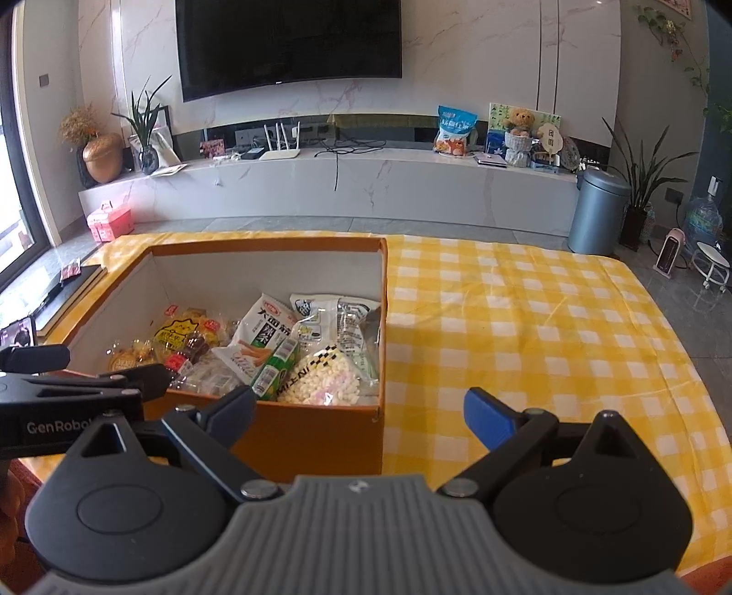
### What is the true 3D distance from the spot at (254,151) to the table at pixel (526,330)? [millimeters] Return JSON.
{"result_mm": 1690}

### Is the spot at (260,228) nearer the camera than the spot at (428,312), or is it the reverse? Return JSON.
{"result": "spot at (428,312)"}

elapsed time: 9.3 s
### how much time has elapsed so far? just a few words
9.3 seconds

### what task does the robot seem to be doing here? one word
unpacking

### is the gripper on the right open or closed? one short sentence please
the gripper on the right is open.

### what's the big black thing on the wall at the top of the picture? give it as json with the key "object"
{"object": "tv"}

